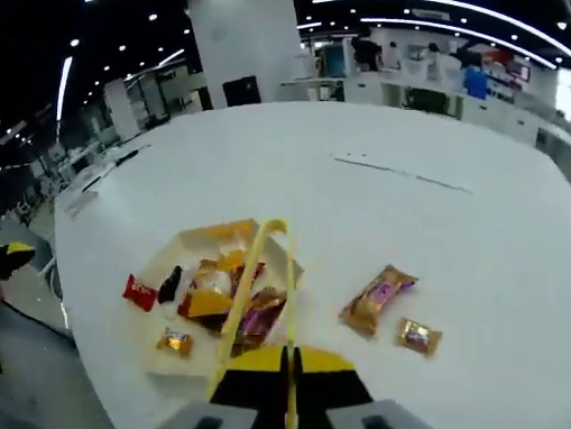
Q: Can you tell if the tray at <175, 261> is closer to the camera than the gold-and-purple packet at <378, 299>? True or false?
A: False.
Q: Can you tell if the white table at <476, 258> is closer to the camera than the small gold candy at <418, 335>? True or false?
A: False.
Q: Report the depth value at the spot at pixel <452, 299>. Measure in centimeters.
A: 19.2
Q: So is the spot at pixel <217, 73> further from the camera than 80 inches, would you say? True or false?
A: True.
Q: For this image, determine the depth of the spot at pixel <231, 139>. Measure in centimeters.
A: 72.1
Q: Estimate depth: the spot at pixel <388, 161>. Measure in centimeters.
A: 44.4
